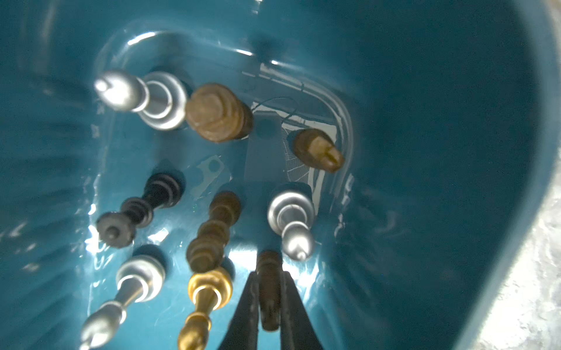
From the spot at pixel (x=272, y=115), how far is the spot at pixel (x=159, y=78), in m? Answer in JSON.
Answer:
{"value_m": 0.053}
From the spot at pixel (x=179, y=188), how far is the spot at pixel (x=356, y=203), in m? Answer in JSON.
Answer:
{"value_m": 0.094}
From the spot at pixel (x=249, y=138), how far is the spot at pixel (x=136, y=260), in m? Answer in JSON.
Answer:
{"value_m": 0.086}
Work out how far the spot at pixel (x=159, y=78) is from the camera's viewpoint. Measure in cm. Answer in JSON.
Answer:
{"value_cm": 8.5}
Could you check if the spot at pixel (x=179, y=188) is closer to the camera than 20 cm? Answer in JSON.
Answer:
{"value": true}
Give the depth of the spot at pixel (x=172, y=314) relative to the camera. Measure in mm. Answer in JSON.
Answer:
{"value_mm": 119}
